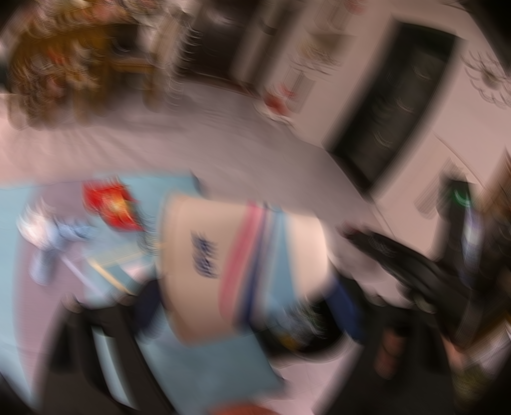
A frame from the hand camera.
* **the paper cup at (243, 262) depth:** 0.3 feet.
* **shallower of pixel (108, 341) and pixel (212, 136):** Pixel (108, 341).
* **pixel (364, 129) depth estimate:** 6.5 feet.
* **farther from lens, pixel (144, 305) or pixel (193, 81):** Pixel (193, 81).
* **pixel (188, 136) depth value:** 4.1 feet.
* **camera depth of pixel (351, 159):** 7.2 feet.
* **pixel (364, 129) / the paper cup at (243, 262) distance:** 8.4 feet.
